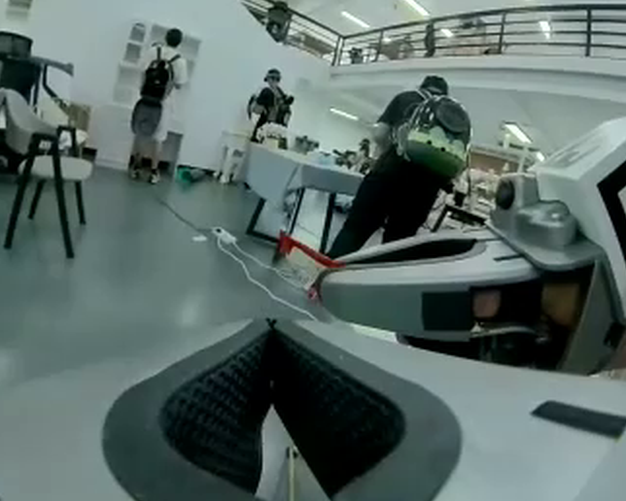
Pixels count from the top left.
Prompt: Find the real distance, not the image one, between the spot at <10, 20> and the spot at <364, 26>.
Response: Looks like 1010.1 cm.

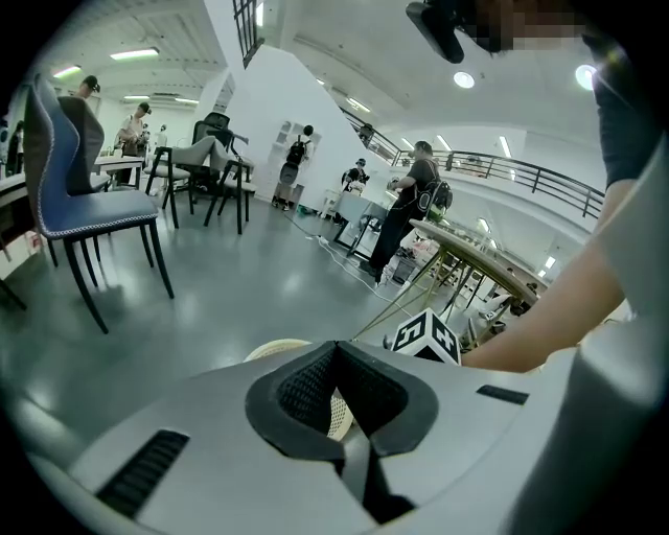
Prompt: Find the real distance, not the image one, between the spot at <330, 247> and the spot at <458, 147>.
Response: Looks like 864.1 cm.

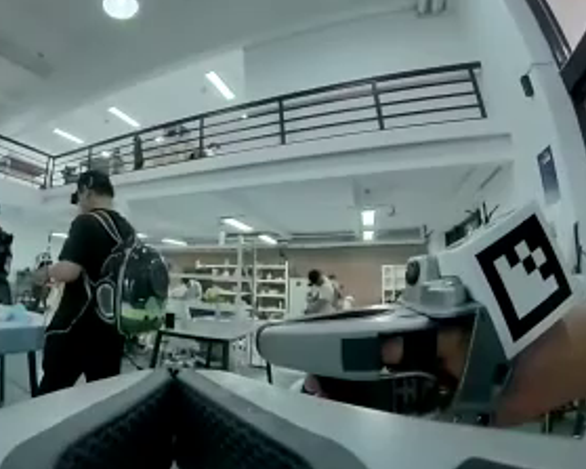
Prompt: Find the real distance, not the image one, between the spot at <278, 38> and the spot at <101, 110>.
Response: Looks like 542.3 cm.

